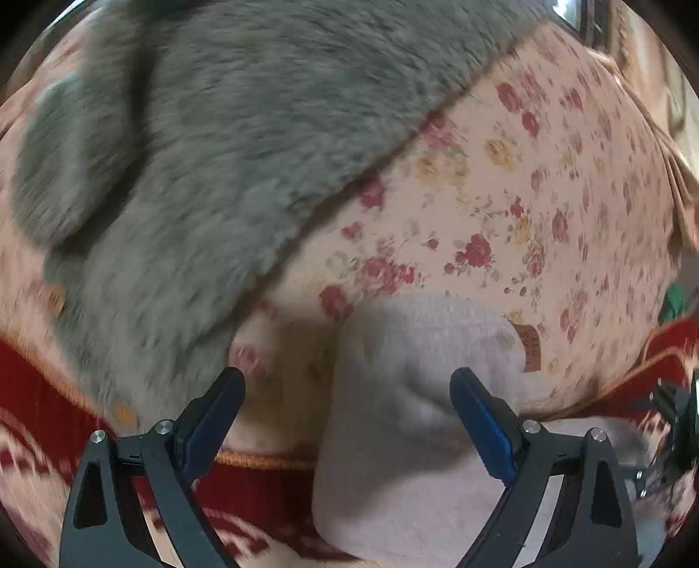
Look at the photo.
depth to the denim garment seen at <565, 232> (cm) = Not found
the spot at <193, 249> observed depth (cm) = 11.6
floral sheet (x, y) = <545, 210>
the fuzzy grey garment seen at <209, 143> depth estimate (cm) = 10.8
